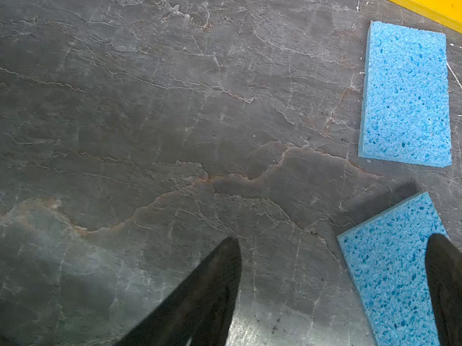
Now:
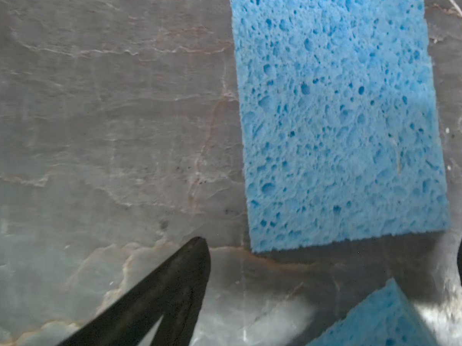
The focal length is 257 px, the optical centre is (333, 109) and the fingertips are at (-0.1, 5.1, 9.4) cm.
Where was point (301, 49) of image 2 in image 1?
[396, 75]
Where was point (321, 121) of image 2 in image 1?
[401, 106]
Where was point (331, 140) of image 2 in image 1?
[404, 115]
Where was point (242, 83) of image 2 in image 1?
[370, 80]
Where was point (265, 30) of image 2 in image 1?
[382, 63]
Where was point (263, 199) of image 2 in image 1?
[371, 130]
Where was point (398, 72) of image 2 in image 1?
[435, 95]
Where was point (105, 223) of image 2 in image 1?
[278, 129]
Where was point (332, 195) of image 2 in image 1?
[402, 137]
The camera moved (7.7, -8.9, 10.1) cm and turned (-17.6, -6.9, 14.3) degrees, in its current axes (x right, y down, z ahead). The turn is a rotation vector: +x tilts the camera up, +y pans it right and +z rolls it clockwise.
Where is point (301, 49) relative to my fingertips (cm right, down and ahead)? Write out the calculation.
In image 1: (396, 75)
Lens distortion: small
Without the rotation = (396, 75) rotated by (17.6, 6.9, -14.3) degrees = (416, -36)
Parallax in x = 416 - 301 = 115 px
Pixels from centre = 416 - 333 = 83 px
Depth = (focal length * move right - pixels from centre * move ahead) / parallax = (257 * 7.7 - 83 * 10.1) / 115 = (1978.9 - 838.3) / 115 = 1140.6 / 115 = 9.9 cm
Right of the camera = (x - centre x) * depth / focal length = (301 - 333) * 9.9 / 257 = -1.2 cm
Down from the camera = (y - centre y) * depth / focal length = (49 - 109) * 9.9 / 257 = -2.3 cm
From the fingertips = (right, down, depth) - fingertips = (-1.2, -2.3, 9.9) - (-0.1, 5.1, 9.4) = (-1.1, -7.4, 0.5) cm
If I closed now, would that point be between the fingertips? no
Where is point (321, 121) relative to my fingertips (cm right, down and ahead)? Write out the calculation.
In image 1: (401, 106)
Lens distortion: small
Without the rotation = (401, 106) rotated by (17.6, 6.9, -14.3) degrees = (427, 0)
Parallax in y = 0 - 121 = -121 px
Pixels from centre = 0 - 109 = -109 px
Depth = (focal length * move down - pixels from centre * move ahead) / parallax = (257 * (-8.9) - (-109) * 10.1) / (-121) = (-2287.3 - (-1100.9)) / (-121) = -1186.4 / (-121) = 9.8 cm
Right of the camera = (x - centre x) * depth / focal length = (321 - 333) * 9.8 / 257 = -0.5 cm
Down from the camera = (y - centre y) * depth / focal length = (121 - 109) * 9.8 / 257 = 0.5 cm
From the fingertips = (right, down, depth) - fingertips = (-0.5, 0.5, 9.8) - (-0.1, 5.1, 9.4) = (-0.4, -4.6, 0.4) cm
If I closed now, would that point be between the fingertips? no
